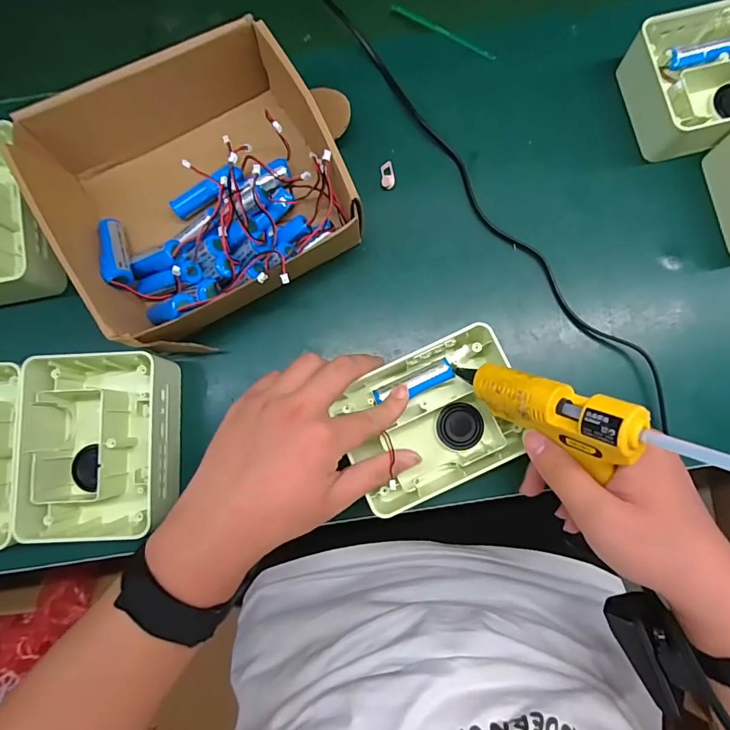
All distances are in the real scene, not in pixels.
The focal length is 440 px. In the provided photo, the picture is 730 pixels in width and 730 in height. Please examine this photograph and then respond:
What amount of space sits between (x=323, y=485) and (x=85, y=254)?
26.1 centimetres

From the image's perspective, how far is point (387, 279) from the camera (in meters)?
0.394

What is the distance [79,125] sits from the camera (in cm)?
37.0

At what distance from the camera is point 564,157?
40.1 centimetres

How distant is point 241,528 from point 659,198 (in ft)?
1.461

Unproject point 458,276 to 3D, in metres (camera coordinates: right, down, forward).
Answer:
(0.084, -0.079, 0.392)

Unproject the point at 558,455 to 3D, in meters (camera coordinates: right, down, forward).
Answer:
(0.128, 0.059, 0.285)

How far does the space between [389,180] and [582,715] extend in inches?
17.59

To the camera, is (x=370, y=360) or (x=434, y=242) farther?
(x=434, y=242)

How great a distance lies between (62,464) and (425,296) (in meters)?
0.339

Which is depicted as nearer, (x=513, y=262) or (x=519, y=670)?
(x=519, y=670)

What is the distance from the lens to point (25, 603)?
0.820 metres

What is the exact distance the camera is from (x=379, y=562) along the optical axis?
439 mm

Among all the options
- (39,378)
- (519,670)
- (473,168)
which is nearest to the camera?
(519,670)

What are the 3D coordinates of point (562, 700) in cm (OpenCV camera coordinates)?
(14.1, 23.9, 30.8)

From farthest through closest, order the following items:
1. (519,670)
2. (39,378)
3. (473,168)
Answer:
(473,168) > (39,378) > (519,670)

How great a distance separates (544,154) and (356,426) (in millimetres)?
309

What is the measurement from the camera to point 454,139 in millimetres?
404

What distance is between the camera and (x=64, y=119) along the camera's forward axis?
1.190 ft

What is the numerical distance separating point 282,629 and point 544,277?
0.411m

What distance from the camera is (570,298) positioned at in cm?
38.2

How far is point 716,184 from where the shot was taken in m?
0.374
